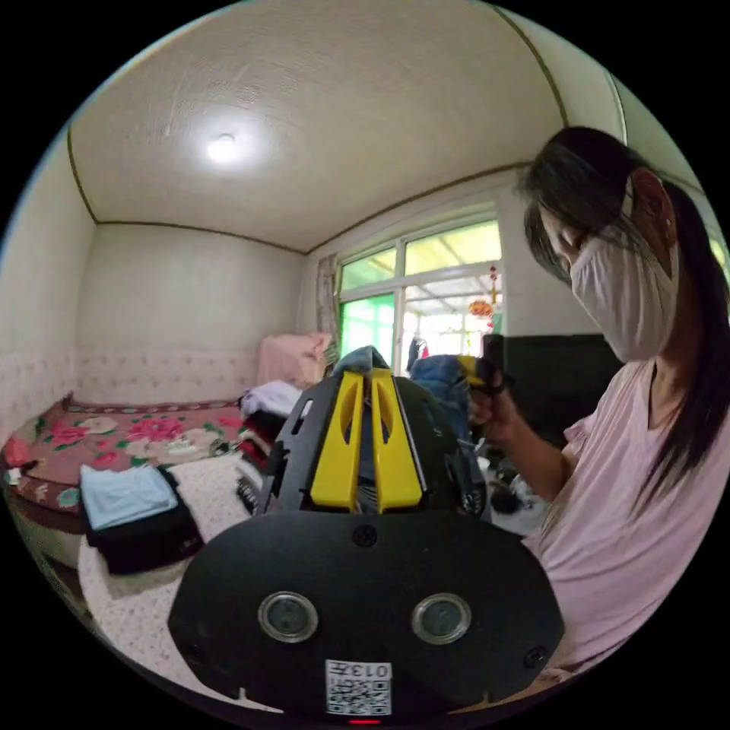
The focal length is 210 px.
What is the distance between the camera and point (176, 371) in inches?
75.15

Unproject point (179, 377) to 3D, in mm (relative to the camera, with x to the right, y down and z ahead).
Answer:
(-2212, 79, 1945)

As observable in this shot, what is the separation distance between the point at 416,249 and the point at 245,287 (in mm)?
2129

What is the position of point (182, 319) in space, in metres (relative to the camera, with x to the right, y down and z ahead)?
(-2.181, -0.599, 1.912)

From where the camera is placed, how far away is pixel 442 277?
1625 millimetres

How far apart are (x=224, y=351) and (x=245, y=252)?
1.330 m

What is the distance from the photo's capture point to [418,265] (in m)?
1.818

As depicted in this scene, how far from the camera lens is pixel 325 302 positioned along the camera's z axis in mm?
2499

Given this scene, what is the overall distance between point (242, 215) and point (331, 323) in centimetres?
168.3

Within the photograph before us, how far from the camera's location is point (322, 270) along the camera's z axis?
2538 millimetres

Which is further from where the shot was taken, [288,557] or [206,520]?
[206,520]

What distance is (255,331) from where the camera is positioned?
2.576m

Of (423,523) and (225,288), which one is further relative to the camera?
(225,288)

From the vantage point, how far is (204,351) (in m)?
2.150

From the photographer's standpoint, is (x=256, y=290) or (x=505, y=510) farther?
(x=256, y=290)

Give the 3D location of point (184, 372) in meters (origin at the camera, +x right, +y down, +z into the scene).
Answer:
(-2.169, 0.017, 1.986)

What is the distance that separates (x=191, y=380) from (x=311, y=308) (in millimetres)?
1791

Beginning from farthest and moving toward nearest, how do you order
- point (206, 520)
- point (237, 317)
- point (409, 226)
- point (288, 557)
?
point (237, 317), point (409, 226), point (206, 520), point (288, 557)

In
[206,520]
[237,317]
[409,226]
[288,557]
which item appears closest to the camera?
[288,557]

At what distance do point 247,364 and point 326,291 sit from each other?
1.390m

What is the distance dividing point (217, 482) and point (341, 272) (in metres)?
2.477

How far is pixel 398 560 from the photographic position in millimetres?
40

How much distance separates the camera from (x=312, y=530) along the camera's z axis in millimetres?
46
